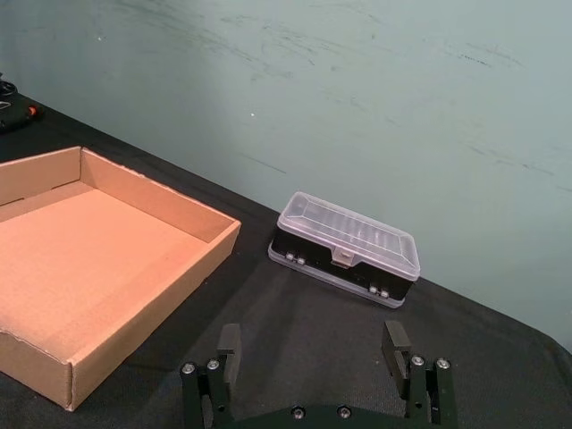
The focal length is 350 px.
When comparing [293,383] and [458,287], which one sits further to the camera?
[458,287]

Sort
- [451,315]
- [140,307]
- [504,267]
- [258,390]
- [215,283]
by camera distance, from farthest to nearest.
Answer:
[504,267] → [451,315] → [215,283] → [258,390] → [140,307]

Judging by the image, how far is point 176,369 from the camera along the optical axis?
0.238 m

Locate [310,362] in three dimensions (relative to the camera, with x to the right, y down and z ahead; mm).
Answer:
(20, 118, 280)

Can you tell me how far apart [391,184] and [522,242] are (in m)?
0.257

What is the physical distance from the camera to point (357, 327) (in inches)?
13.12

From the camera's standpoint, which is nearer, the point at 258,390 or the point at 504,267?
the point at 258,390

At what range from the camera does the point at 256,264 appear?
1.201 ft

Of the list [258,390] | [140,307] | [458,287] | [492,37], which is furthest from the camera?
[458,287]

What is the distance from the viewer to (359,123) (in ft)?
2.160

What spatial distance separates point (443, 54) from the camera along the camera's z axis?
0.572 m

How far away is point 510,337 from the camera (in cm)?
39.8

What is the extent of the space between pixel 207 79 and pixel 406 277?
0.582 m

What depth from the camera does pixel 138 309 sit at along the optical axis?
217 millimetres

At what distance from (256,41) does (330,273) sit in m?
0.503

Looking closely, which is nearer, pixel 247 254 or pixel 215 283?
pixel 215 283

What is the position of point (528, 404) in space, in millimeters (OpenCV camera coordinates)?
(223, 174, 321)

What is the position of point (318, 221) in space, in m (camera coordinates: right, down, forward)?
(0.036, 0.007, 0.384)

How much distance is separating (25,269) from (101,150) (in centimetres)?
24.5

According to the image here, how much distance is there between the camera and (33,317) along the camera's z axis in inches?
9.21

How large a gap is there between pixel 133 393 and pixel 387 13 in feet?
2.070

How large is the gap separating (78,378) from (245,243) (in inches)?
8.88

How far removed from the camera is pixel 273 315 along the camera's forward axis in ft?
1.019
